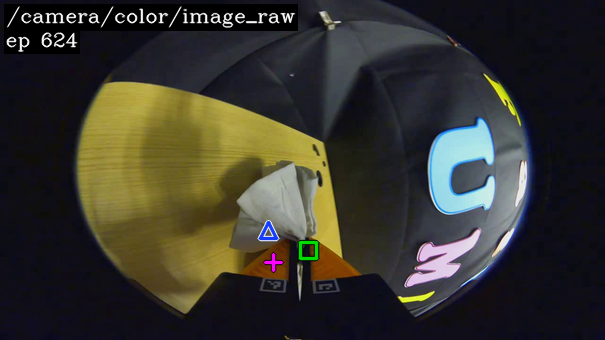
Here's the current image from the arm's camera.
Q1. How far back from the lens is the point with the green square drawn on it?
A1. 10.3 cm

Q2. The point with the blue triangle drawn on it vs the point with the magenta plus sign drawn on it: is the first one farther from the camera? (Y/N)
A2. Y

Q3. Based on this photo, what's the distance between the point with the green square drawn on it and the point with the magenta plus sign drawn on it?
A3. 3.1 cm

